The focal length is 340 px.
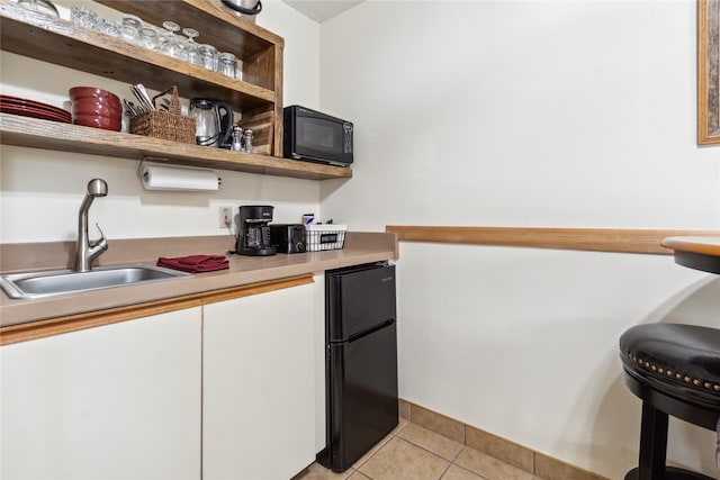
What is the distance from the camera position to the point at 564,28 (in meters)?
1.41

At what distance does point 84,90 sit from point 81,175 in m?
0.34

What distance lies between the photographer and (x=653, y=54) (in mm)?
1231

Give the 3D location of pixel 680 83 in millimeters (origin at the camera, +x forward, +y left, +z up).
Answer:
(1187, -1117, 546)

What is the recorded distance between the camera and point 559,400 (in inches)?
56.6

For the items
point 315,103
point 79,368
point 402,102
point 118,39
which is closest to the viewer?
point 79,368

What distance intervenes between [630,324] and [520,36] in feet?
4.23

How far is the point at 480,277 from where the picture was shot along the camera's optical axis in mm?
1641

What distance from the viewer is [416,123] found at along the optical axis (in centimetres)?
185

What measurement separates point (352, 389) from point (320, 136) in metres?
1.31

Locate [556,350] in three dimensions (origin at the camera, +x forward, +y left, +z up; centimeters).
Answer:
(144, -83, -47)

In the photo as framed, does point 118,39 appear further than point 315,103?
No

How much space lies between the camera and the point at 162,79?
4.72 ft

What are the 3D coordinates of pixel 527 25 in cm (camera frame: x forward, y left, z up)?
(150, -74, 95)

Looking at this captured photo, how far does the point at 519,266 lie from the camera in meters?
1.53

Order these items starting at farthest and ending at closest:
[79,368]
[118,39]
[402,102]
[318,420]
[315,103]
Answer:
[315,103] → [402,102] → [318,420] → [118,39] → [79,368]

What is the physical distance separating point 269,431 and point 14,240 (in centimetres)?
113

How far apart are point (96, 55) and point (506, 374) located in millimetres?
2103

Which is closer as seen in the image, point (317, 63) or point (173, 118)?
point (173, 118)

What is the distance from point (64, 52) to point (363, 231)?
4.96 ft

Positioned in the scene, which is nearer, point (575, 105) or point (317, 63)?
point (575, 105)

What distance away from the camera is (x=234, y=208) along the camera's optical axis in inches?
72.9

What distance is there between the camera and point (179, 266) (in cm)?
128
